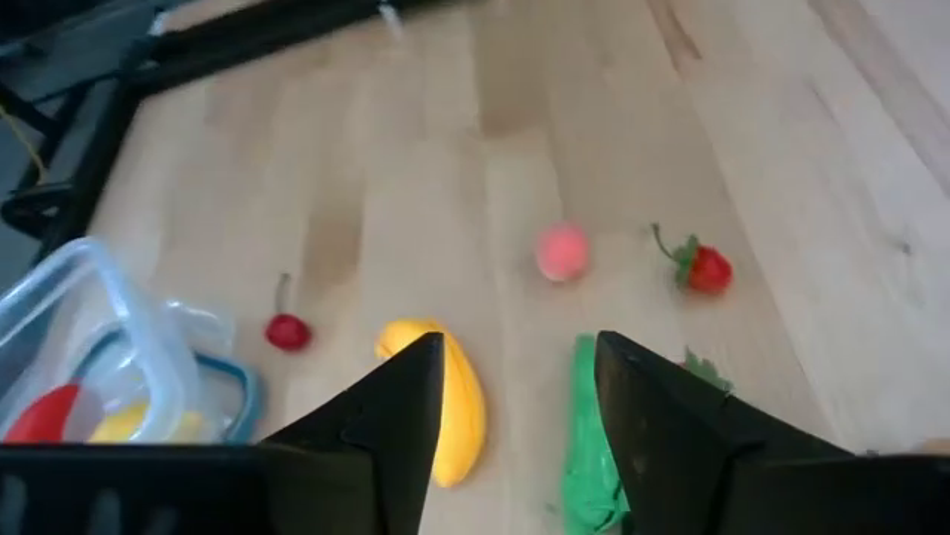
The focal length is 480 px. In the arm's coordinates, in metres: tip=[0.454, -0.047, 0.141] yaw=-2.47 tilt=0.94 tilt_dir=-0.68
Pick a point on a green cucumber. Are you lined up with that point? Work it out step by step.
Green cucumber: at (588, 445)
Where the gripper would land if lowered straight down: (586, 459)
Error right in the image ≈ 0.001 m
Error up in the image ≈ 0.007 m
Image right, in the arm's axes = (cos(yaw), sin(yaw)) = (cos(-2.47), sin(-2.47)) = (-0.783, -0.622)
Image up, in the arm's axes = (-sin(yaw), cos(yaw)) = (0.622, -0.783)
Move = error right · image right + error up · image up = 0.001 · (-0.783, -0.622) + 0.007 · (0.622, -0.783) = (0.004, -0.006) m
Target = tip + move = (0.454, -0.047) + (0.004, -0.006) = (0.458, -0.053) m
Length of the move = √(0.004² + (-0.006)²) = 0.007 m
Lined up (within 0.02 m)? 0.007 < 0.02, so yes
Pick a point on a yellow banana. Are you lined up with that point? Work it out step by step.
Yellow banana: at (456, 416)
Where the gripper would land if lowered straight down: (586, 459)
Error right in the image ≈ -0.060 m
Error up in the image ≈ 0.023 m
Image right, in the arm's axes = (cos(yaw), sin(yaw)) = (cos(-2.47), sin(-2.47)) = (-0.783, -0.622)
Image up, in the arm's axes = (-sin(yaw), cos(yaw)) = (0.622, -0.783)
Move = error right · image right + error up · image up = -0.060 · (-0.783, -0.622) + 0.023 · (0.622, -0.783) = (0.061, 0.019) m
Target = tip + move = (0.454, -0.047) + (0.061, 0.019) = (0.515, -0.028) m
Length of the move = √(0.061² + 0.019²) = 0.064 m
Lined up (within 0.02 m)? 0.064 ≥ 0.02, so no
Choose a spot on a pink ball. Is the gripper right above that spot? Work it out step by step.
Pink ball: at (561, 254)
Where the gripper would land if lowered straight down: (586, 459)
Error right in the image ≈ -0.001 m
Error up in the image ≈ 0.108 m
Image right, in the arm's axes = (cos(yaw), sin(yaw)) = (cos(-2.47), sin(-2.47)) = (-0.783, -0.622)
Image up, in the arm's axes = (-sin(yaw), cos(yaw)) = (0.622, -0.783)
Move = error right · image right + error up · image up = -0.001 · (-0.783, -0.622) + 0.108 · (0.622, -0.783) = (0.068, -0.084) m
Target = tip + move = (0.454, -0.047) + (0.068, -0.084) = (0.522, -0.131) m
Length of the move = √(0.068² + (-0.084)²) = 0.108 m
Lined up (within 0.02 m)? 0.108 ≥ 0.02, so no
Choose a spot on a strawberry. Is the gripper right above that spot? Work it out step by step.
Strawberry: at (707, 268)
Where the gripper would land if lowered straight down: (586, 459)
Error right in the image ≈ 0.070 m
Error up in the image ≈ 0.088 m
Image right, in the arm's axes = (cos(yaw), sin(yaw)) = (cos(-2.47), sin(-2.47)) = (-0.783, -0.622)
Image up, in the arm's axes = (-sin(yaw), cos(yaw)) = (0.622, -0.783)
Move = error right · image right + error up · image up = 0.070 · (-0.783, -0.622) + 0.088 · (0.622, -0.783) = (0.000, -0.112) m
Target = tip + move = (0.454, -0.047) + (0.000, -0.112) = (0.454, -0.159) m
Length of the move = √(0.000² + (-0.112)²) = 0.112 m
Lined up (within 0.02 m)? 0.112 ≥ 0.02, so no
